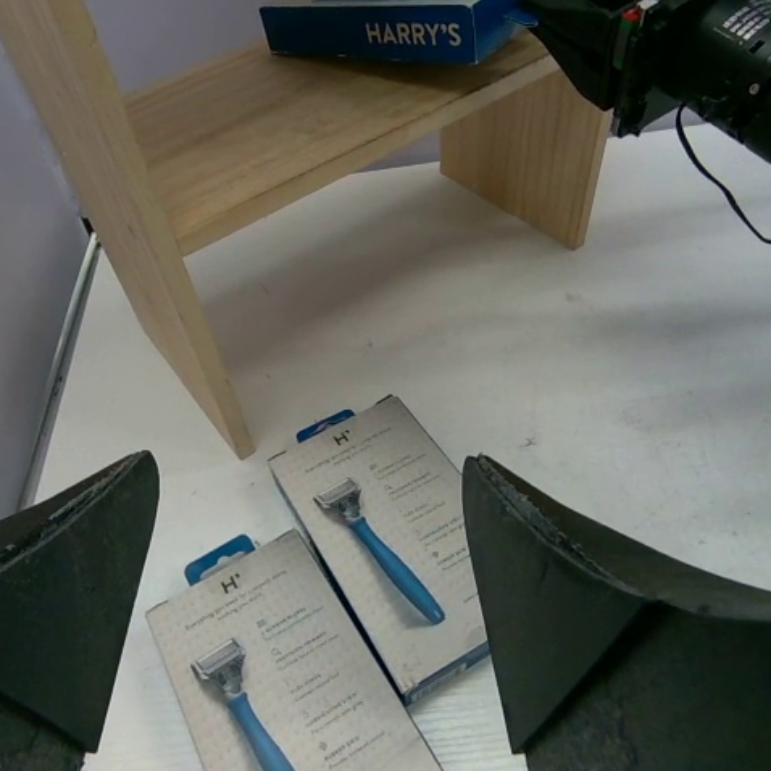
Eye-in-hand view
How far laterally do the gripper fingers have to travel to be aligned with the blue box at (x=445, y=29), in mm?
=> About 70 millimetres to the right.
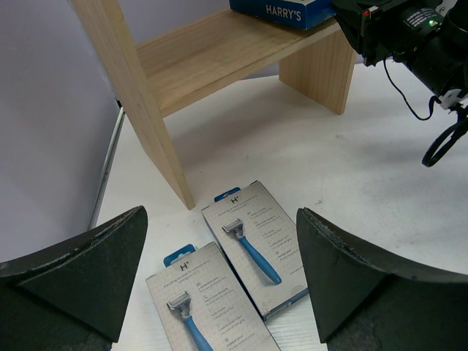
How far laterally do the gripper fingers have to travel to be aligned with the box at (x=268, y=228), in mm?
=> About 57 millimetres to the right.
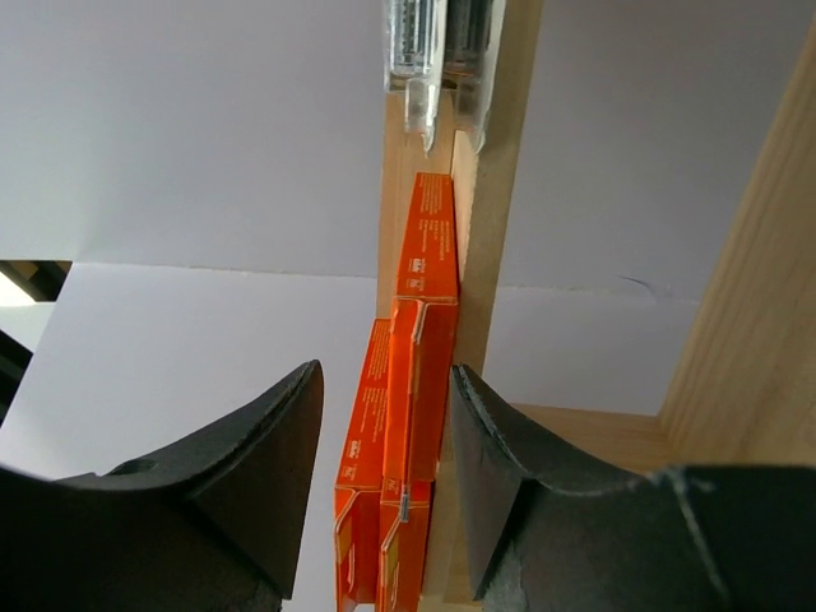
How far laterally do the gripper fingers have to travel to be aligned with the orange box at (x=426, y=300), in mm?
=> About 12 millimetres to the right.
